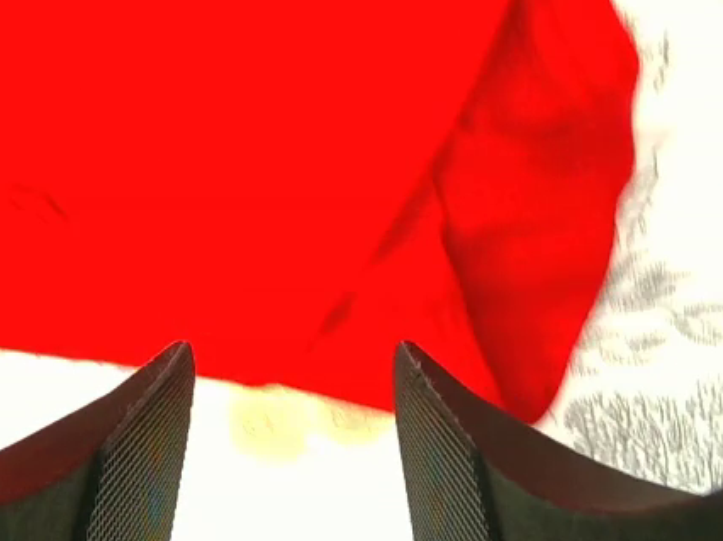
Q1. Looking at this photo, what's the depth of the red cloth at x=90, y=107? A rough figure will do. Use a full sentence.
A1. The estimated depth of the red cloth from the camera is 27cm.

Q2. Need the left-right offset of the red cloth wrt the fingertips. A rough figure will do. Use a full sentence.
A2. To be in line with the red cloth, the fingertips should slide 8cm left.

